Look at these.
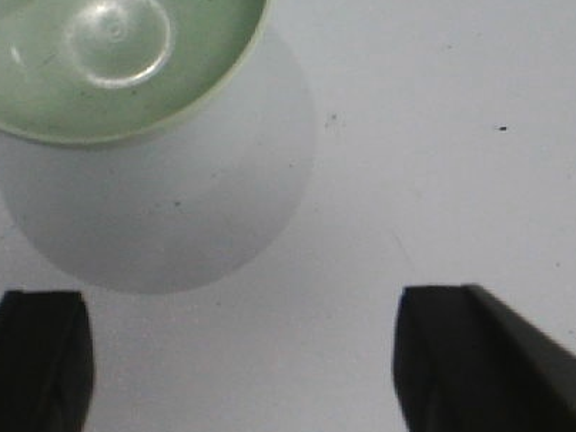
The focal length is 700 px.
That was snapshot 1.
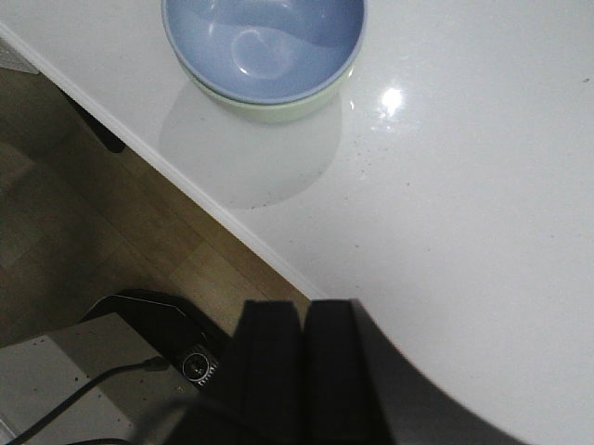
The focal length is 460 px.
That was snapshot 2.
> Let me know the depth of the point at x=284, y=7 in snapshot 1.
31.2 centimetres
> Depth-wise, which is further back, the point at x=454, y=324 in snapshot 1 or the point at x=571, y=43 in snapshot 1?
the point at x=571, y=43 in snapshot 1
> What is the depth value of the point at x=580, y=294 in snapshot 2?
30.9 centimetres
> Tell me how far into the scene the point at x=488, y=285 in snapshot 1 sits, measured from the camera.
29.3 centimetres
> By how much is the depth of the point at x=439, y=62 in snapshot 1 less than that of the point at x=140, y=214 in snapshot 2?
101.6 centimetres
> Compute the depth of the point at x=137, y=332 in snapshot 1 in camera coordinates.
27.8 centimetres
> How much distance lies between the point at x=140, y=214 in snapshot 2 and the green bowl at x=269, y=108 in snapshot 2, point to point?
111.8 centimetres
